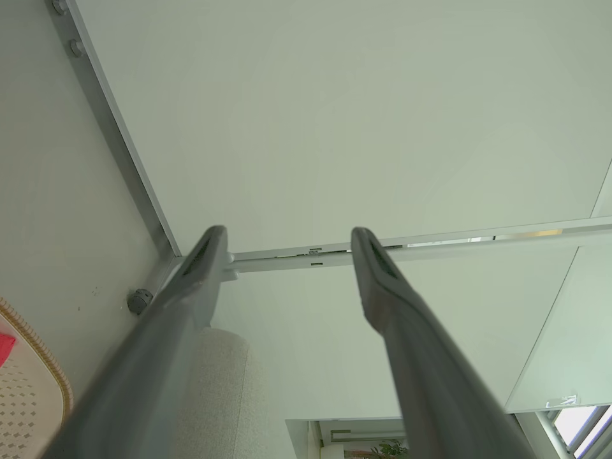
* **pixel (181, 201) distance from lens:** 81 cm
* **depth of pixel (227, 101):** 66 cm
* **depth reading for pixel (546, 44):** 61 cm
